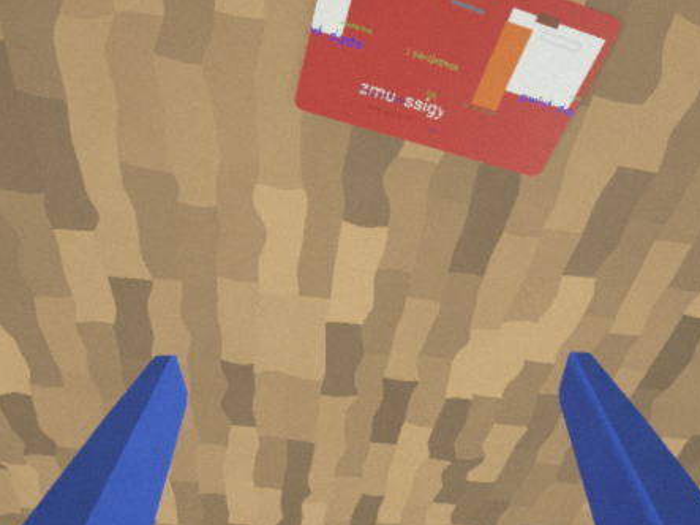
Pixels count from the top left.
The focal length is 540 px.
Question: When you look at this photo, can you tell me which of the two, the surface at (x=7, y=522) or the card near (x=446, y=52), is positioned farther away from the camera that took it? Tell me briefly.
Answer: The surface at (x=7, y=522), by depth.

Question: Let me check the distance from the card near (x=446, y=52) to the surface at (x=7, y=522). Answer in cm. Tell me briefly.
Answer: Looks like 37.0 centimeters.

Question: What distance separates the surface at (x=155, y=225) from the camera? Answer in cm. Tell me briefly.
Answer: Estimated at 20.3 centimeters.

Question: Distance from the surface at (x=180, y=225) to the surface at (x=636, y=336)? Answer in cm. Tell me briefly.
Answer: Somewhere around 19.4 centimeters.

Question: Which one is closer to the lens, the surface at (x=196, y=120) or the surface at (x=636, y=336), in this image? Tell me briefly.
Answer: Closer: the surface at (x=196, y=120)

Question: Could you estimate how far the surface at (x=233, y=500) is from the camera? Answer in cm. Tell me briefly.
Answer: Looks like 32.3 centimeters.

